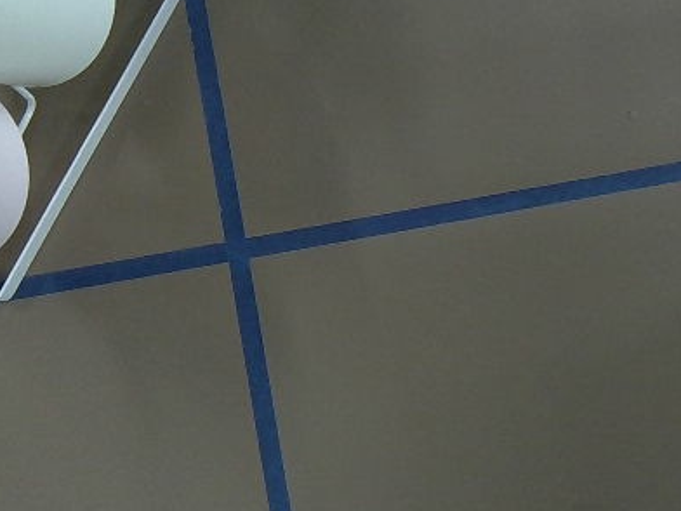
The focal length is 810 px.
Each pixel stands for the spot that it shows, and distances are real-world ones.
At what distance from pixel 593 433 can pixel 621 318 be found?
0.058 metres

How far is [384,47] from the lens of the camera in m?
0.399

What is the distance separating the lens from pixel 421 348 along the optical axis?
1.289ft

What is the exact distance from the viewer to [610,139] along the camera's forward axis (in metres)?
0.398

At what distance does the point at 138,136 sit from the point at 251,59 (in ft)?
0.218

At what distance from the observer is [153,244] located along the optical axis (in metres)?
0.394

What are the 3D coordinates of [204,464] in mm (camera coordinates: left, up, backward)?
(64, -99, -390)

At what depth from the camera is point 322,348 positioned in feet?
1.288

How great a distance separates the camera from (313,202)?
39.6 cm

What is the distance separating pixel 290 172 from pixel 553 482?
0.197m

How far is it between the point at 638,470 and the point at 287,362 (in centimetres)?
17.9

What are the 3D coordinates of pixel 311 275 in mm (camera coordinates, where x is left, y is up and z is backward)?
(14, -10, -394)

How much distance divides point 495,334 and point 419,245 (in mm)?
57

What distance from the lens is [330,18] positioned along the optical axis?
15.73 inches

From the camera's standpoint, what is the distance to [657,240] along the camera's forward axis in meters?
0.396

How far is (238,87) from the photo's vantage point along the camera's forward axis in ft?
1.305

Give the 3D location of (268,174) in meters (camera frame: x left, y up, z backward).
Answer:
(0.035, 0.040, -0.396)
